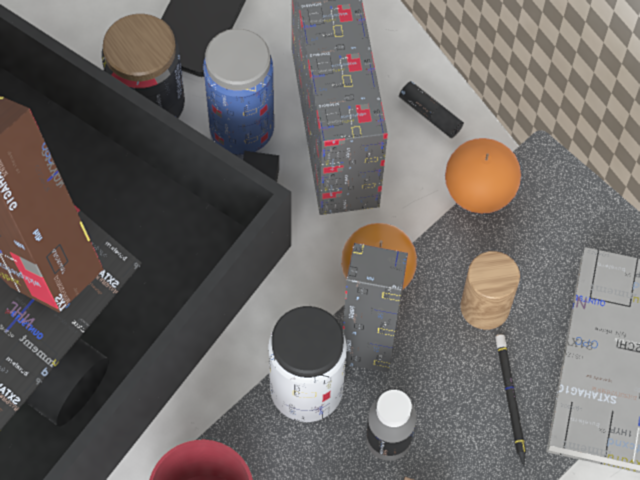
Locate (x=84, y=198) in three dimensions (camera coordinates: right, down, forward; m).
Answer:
(-0.233, -0.041, 1.639)

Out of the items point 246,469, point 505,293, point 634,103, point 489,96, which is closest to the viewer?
point 246,469

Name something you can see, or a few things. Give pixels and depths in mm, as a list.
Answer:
- jar (239, 91): 1551 mm
- cylinder (489, 290): 1520 mm

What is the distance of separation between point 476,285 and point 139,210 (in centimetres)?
34.8

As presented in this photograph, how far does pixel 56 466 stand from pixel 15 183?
0.26 meters

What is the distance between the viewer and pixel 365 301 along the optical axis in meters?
1.42

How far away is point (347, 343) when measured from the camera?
1.52 m

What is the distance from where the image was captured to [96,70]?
61.61 inches

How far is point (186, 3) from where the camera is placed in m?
1.73

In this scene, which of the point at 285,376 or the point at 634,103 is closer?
the point at 285,376

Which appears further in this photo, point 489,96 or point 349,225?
point 489,96

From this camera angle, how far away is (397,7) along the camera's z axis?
68.52 inches

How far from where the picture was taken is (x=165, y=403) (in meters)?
1.55

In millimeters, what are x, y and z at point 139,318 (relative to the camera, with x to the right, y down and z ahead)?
(-173, 75, 1586)

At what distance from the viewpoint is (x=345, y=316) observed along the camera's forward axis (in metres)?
1.46

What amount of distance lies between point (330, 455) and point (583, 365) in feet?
0.82

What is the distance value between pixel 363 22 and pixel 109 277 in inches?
13.46

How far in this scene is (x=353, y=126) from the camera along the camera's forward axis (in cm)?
150.5
